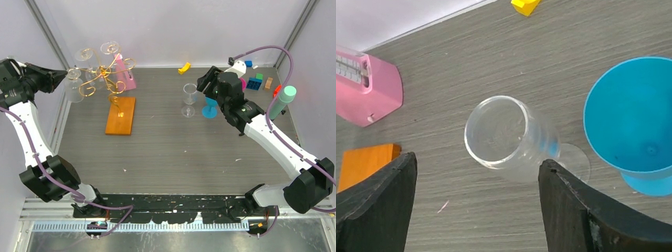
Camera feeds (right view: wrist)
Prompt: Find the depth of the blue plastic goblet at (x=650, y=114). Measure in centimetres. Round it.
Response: 31

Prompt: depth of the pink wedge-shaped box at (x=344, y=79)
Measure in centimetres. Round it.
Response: 51

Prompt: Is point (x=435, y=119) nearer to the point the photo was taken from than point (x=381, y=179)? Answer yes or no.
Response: no

